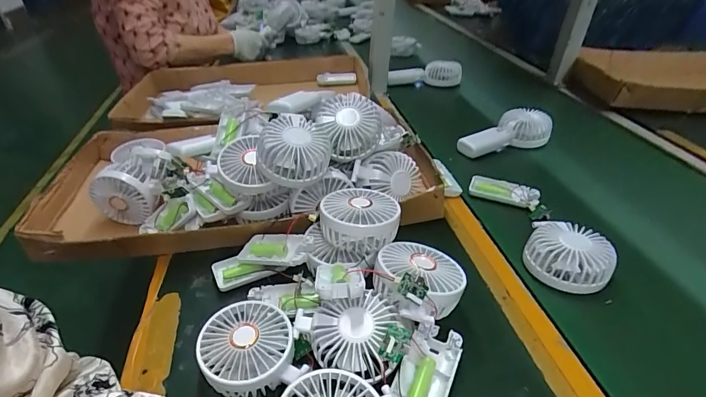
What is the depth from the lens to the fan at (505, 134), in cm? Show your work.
Edges: (456, 141), (552, 125)
Real size parallel to the image plane ~ 17.4 cm
Size in the image = sqrt((552 - 456)**2 + (141 - 125)**2) = 97 px
Focal length ~ 390 px
Depth = focal length * real size / size in the image = 390 * 17.4 / 97 = 70.0 cm
